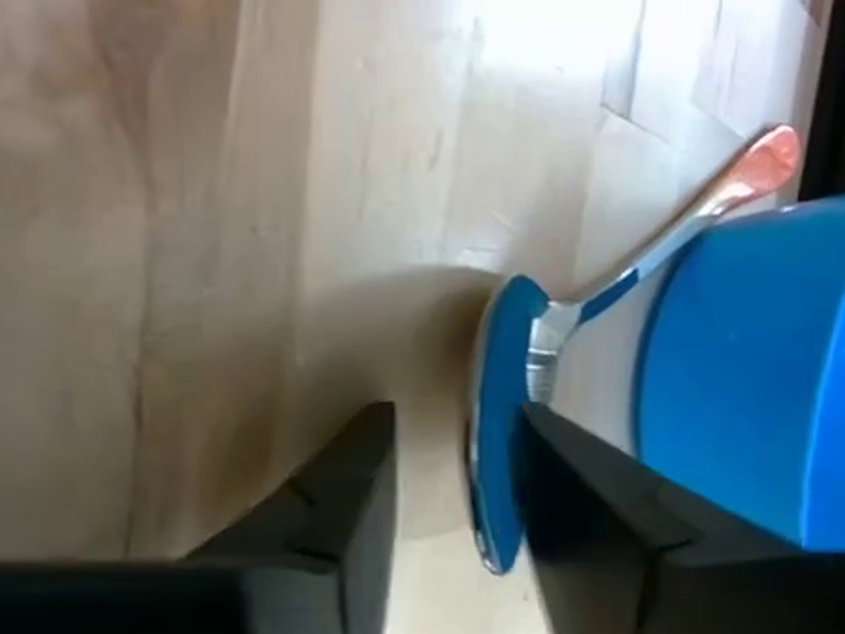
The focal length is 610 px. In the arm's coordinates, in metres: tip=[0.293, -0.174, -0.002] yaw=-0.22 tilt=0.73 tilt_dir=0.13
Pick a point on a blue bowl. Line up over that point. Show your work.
Blue bowl: pixel (789, 346)
Where the gripper would land: (466, 432)
Error right in the picture ~ 0.074 m
Error up in the picture ~ 0.011 m
Picture right, in the arm's axes = (cos(yaw), sin(yaw)) = (cos(-0.22), sin(-0.22)) = (0.976, -0.218)
Picture up, in the arm's axes = (-sin(yaw), cos(yaw)) = (0.218, 0.976)
Move = error right * picture right + error up * picture up = 0.074 * (0.976, -0.218) + 0.011 * (0.218, 0.976) = (0.075, -0.005) m
Goal = tip + move = (0.293, -0.174) + (0.075, -0.005) = (0.368, -0.179) m
Distance to move = sqrt(0.075**2 + (-0.005)**2) = 0.075 m
Lined up before the move (within 0.02 m)? 0.075 >= 0.02, so no
